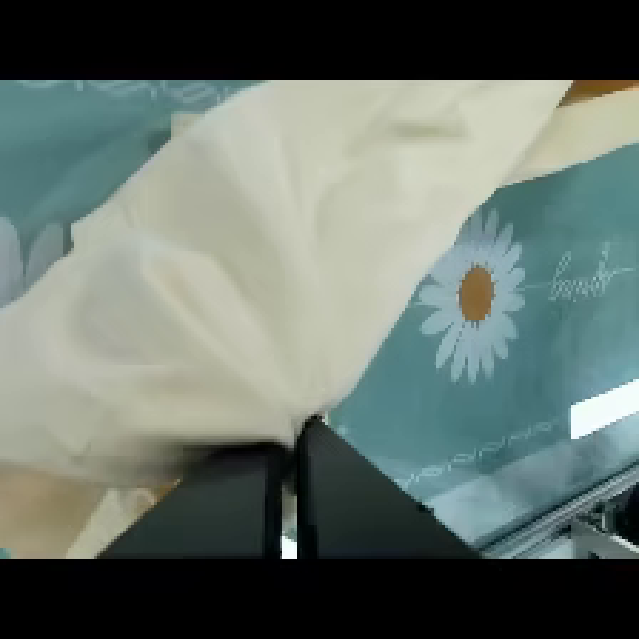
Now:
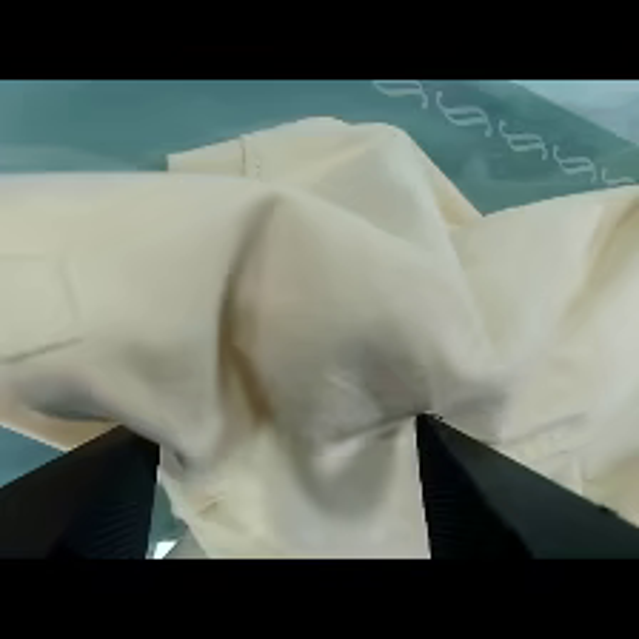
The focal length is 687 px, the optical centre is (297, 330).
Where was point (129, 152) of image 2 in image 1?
out of view
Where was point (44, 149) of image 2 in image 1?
out of view
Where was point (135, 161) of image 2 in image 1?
out of view
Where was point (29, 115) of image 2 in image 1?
out of view
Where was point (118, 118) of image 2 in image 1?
out of view
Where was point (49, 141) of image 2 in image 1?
out of view
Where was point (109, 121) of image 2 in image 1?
out of view
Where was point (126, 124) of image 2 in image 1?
out of view
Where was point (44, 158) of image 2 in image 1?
out of view
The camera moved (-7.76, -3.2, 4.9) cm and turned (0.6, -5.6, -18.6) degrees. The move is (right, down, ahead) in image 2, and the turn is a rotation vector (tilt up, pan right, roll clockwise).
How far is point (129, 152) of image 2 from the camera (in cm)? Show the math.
Same point in image 1: out of view, so can't triangulate
Depth by eye: about 20.4 cm
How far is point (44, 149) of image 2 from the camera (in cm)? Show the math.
Same point in image 1: out of view, so can't triangulate
Depth by eye: about 19.3 cm
